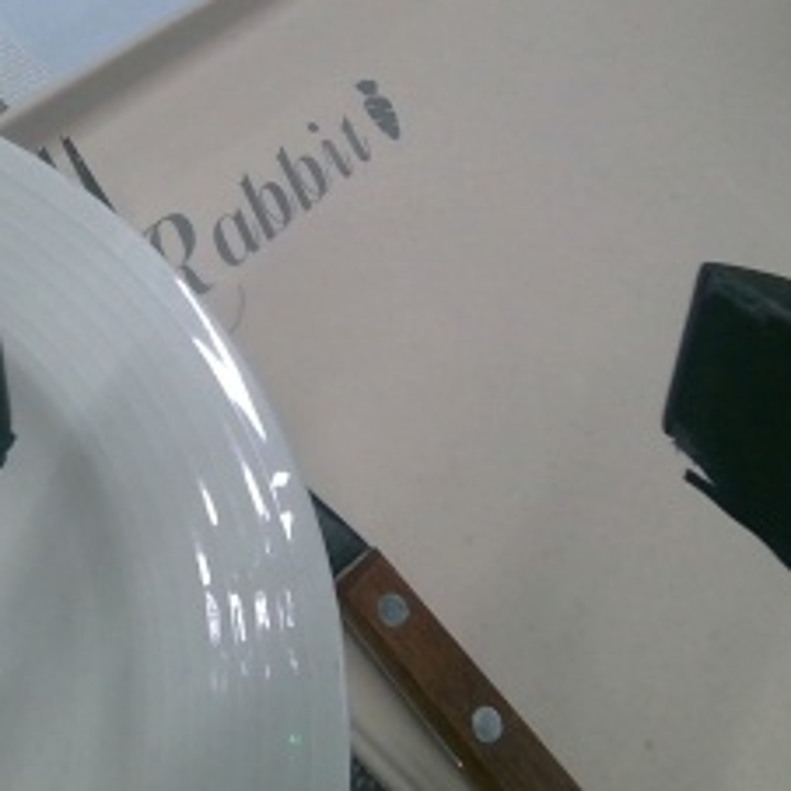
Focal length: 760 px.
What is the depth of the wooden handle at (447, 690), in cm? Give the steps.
Physical span ≈ 1.3 cm
Endpoints: (421, 713), (475, 668)
Apparent span = √((475 - 421)² + (713 - 668)²) = 70 px
Depth = focal length · physical span / apparent span = 760 · 1.3 / 70 = 14.1 cm
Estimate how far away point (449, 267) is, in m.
0.191
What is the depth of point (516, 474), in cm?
17.4
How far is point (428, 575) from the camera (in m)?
0.160
